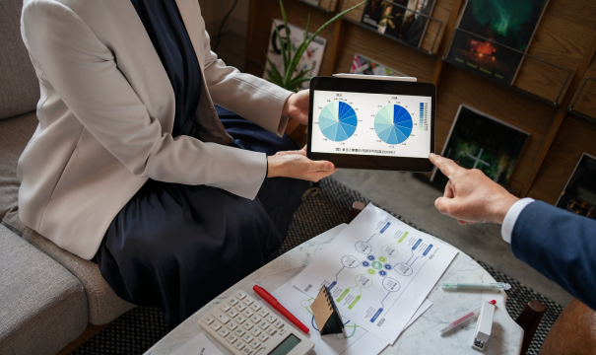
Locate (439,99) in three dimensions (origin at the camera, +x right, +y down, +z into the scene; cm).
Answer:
(69, -38, 220)

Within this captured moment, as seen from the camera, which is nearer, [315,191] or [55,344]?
[55,344]

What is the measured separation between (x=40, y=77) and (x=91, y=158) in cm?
23

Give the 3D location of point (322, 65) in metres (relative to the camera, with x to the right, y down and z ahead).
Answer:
(0.13, -0.61, 2.48)

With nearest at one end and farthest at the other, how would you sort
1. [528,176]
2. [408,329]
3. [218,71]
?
[408,329]
[218,71]
[528,176]

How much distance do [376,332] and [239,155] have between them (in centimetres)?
58

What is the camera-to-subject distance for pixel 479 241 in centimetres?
207

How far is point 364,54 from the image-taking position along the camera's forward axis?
7.63 ft

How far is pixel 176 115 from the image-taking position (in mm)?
1301

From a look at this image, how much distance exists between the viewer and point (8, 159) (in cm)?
146

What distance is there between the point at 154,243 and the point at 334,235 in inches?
19.1

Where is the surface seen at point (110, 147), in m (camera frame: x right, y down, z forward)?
(-0.46, -0.07, 1.12)

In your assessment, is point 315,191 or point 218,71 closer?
point 218,71

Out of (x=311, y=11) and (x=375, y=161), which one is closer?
(x=375, y=161)

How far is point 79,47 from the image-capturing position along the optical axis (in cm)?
97

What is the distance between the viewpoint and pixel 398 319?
104 cm

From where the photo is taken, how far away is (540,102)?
1.92m

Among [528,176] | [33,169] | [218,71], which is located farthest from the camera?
[528,176]

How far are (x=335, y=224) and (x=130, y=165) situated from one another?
1084 mm

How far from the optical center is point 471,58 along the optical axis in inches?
76.0

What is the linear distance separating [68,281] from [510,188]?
1.89 m

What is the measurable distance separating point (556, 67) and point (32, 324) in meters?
1.94

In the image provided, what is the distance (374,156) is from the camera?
1271 mm
